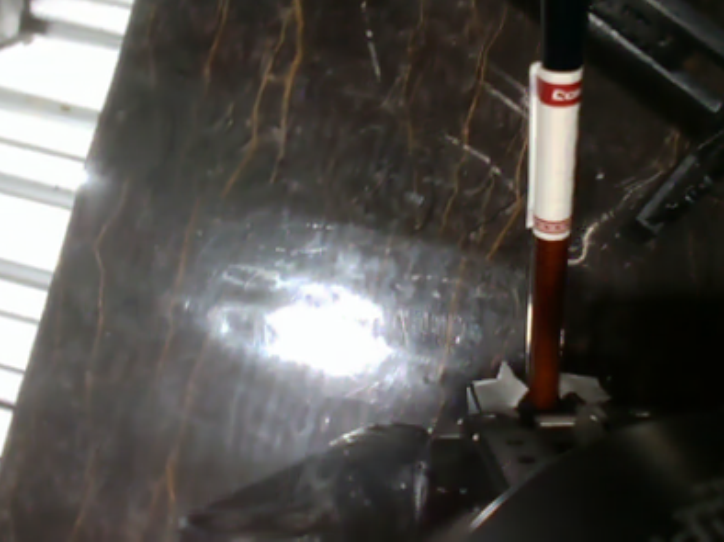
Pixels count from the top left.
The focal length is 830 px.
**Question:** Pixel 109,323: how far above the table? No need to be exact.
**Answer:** 0 cm

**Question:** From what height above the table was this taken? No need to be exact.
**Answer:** 44 cm

